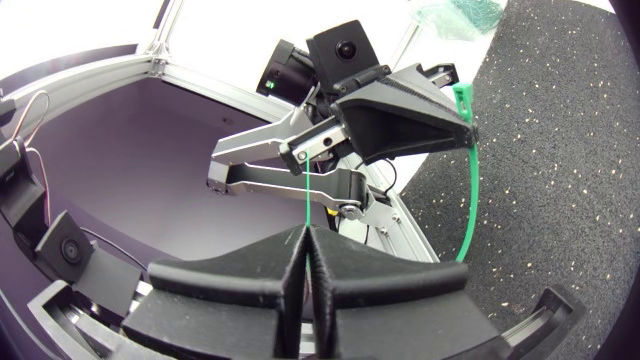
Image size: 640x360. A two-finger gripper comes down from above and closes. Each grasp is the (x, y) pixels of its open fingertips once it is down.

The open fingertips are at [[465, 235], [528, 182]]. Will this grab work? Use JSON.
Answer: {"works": false, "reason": "slips"}

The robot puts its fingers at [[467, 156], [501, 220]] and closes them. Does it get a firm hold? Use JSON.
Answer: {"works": true}

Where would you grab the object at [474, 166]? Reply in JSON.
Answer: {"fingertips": [[464, 181], [502, 200]]}

